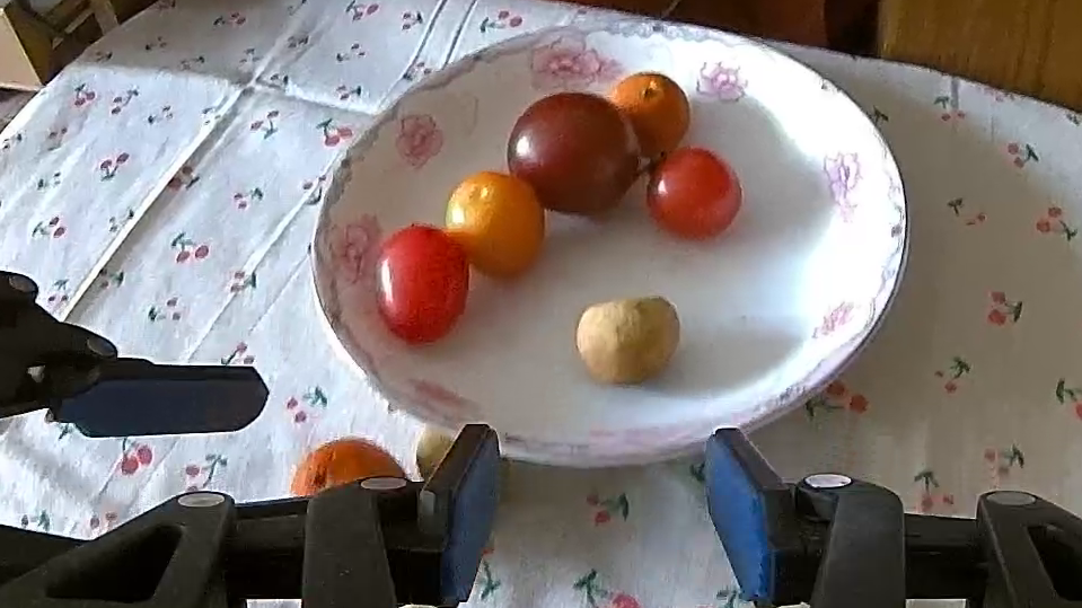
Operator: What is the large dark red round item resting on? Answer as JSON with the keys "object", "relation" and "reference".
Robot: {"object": "large dark red round item", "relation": "on", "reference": "white plate with pink flowers"}
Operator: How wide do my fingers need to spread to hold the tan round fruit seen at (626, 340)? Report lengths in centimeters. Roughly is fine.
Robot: The tan round fruit seen at (626, 340) is approximately 3 cm in width.
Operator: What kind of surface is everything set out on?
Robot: A white tablecloth with a cherry print
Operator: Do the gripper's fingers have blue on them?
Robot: Yes, the black gripper fingers have blue inner faces.
